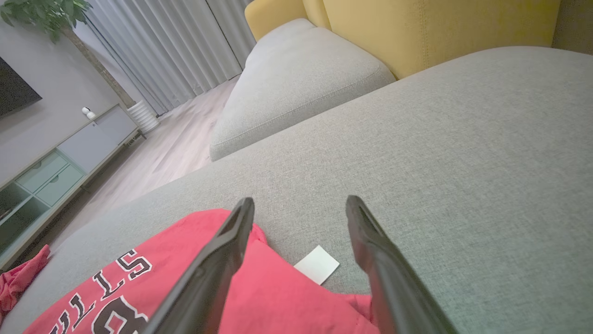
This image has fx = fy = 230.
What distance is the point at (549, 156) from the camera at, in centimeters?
17.6 cm.
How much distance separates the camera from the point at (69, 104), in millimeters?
2430 mm.
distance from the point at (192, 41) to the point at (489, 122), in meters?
3.974 m.
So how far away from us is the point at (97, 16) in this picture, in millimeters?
2894 mm.
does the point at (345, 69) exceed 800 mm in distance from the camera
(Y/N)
N.
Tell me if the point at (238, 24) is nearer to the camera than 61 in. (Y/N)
N.
